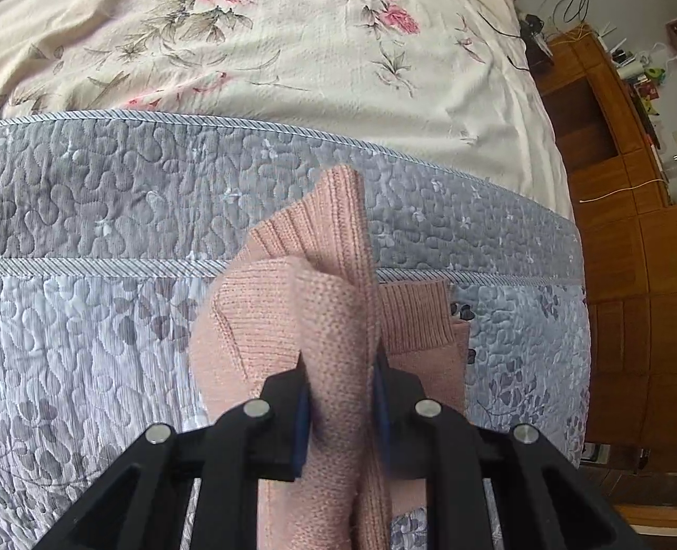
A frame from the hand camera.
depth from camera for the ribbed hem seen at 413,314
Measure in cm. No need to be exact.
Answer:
35 cm
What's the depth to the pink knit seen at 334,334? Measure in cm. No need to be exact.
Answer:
11 cm
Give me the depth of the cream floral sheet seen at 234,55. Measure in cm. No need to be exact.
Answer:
32 cm
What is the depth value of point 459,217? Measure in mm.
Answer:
422 mm
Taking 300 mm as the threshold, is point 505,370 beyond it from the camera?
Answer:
yes
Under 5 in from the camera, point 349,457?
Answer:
yes
